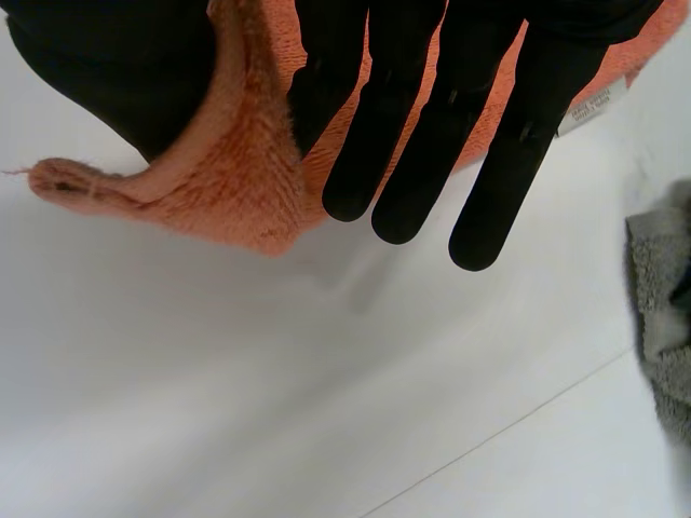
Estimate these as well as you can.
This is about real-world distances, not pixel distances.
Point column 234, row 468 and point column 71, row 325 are 107 millimeters apart.
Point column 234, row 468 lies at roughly 217 millimeters from the camera.
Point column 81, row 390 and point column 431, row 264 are 186 millimeters apart.
